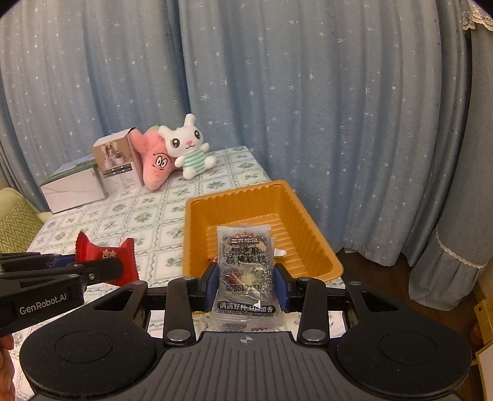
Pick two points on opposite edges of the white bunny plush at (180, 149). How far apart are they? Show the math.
Actual size ≈ 11.2 cm
Edge pixels: (169, 155), (202, 138)
Size in the image = √((202 - 169)² + (155 - 138)²) = 37 px
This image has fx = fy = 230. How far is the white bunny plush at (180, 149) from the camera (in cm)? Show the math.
Distance from the camera = focal length × actual size / size in the image = 230 × 11.2 / 37 = 69.6 cm
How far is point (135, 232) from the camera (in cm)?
51.0
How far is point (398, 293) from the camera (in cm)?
103.4
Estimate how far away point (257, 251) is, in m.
0.146
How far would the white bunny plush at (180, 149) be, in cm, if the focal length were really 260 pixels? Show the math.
Distance from the camera = focal length × actual size / size in the image = 260 × 11.2 / 37 = 78.7 cm
